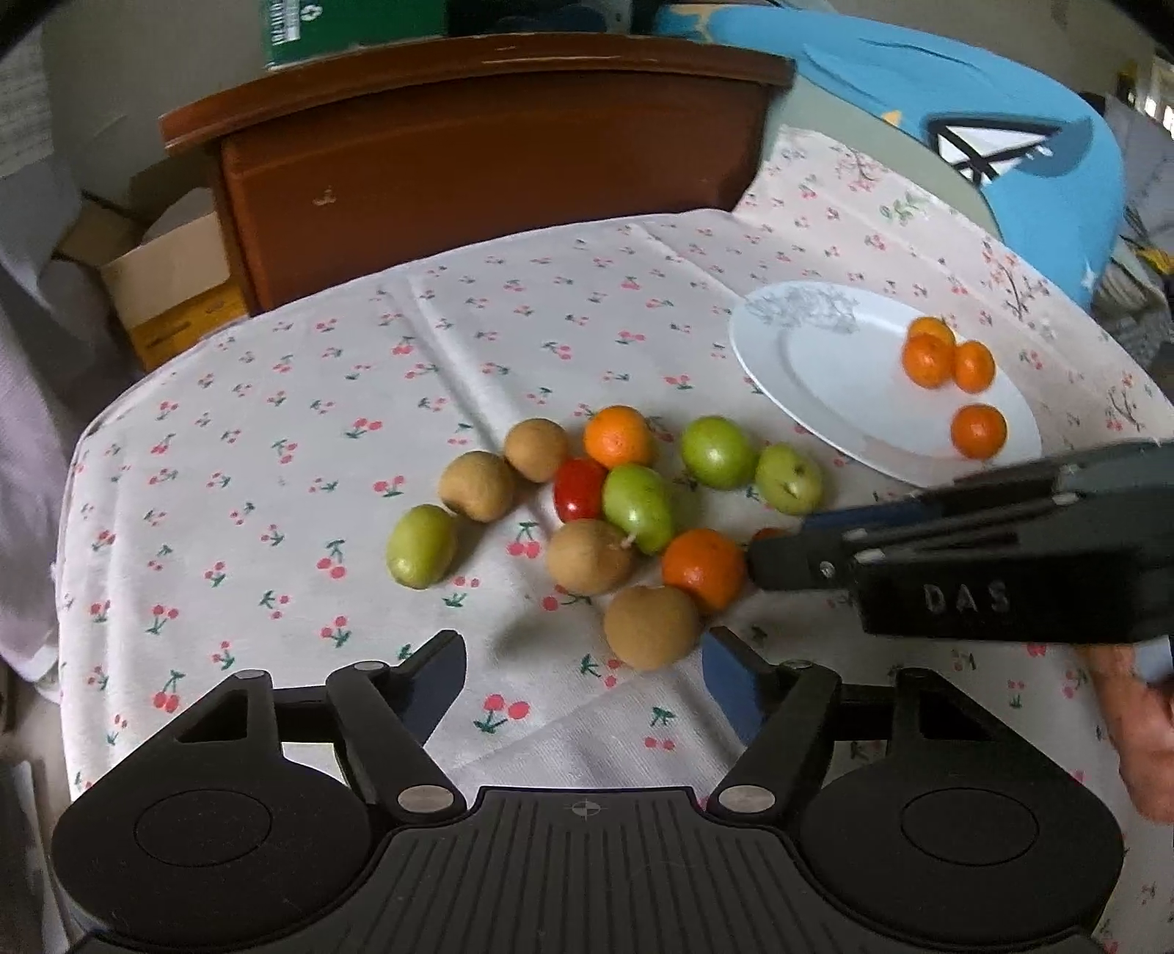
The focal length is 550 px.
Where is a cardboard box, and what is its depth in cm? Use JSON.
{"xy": [166, 279], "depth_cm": 35.2}
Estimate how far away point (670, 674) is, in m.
0.176
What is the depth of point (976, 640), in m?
0.093
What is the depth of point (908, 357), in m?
0.281
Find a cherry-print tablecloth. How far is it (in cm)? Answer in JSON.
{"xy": [309, 456], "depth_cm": 24.0}
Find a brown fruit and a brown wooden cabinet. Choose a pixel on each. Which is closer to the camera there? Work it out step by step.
Brown fruit: at (650, 626), depth ~ 16.5 cm
Brown wooden cabinet: at (485, 162), depth ~ 33.5 cm
Depths: 16.5 < 33.5
Closer: brown fruit
